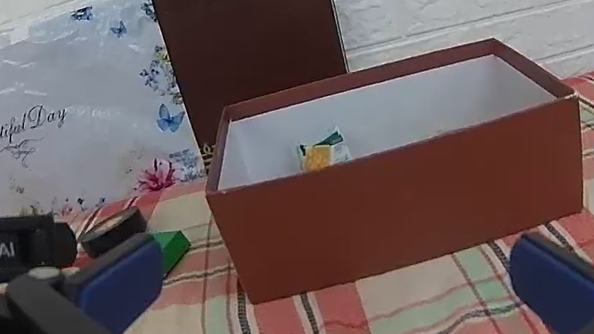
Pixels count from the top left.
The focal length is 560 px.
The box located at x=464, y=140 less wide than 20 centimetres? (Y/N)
N
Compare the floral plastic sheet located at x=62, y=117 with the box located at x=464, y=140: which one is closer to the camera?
the box
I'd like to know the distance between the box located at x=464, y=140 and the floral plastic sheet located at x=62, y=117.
48.3 centimetres
